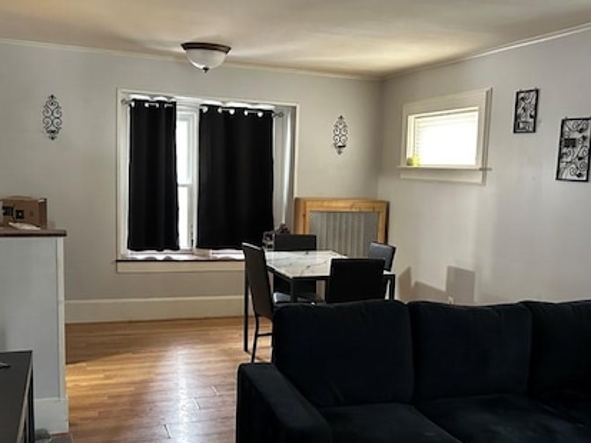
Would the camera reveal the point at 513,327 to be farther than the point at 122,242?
No

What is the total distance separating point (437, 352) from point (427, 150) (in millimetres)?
3358

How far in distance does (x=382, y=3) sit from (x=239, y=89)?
273cm

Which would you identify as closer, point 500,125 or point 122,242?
point 500,125

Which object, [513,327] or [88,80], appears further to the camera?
[88,80]

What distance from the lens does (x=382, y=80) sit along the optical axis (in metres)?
6.66

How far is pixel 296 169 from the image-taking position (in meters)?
6.54

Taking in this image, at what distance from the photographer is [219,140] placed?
642 cm

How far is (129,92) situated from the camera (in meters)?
5.95

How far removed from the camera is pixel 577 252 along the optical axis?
159 inches

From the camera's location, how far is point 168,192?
20.6 ft

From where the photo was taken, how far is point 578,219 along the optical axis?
4039 mm

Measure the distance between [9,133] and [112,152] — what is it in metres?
0.81

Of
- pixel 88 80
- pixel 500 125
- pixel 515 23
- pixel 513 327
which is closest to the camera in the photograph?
pixel 513 327

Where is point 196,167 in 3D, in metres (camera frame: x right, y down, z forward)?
(-0.93, -0.51, 6.45)

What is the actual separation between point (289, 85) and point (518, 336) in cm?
397

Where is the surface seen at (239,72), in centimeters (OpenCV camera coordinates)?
(-51, -137, 626)

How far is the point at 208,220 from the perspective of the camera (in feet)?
21.2

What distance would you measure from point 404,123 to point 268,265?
2.21m

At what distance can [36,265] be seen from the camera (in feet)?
11.6

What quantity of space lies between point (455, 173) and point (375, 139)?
1.57 meters

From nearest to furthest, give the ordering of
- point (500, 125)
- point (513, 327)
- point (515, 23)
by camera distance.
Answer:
point (513, 327), point (515, 23), point (500, 125)

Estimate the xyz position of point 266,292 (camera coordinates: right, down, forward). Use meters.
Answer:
(-0.20, 0.50, 4.67)
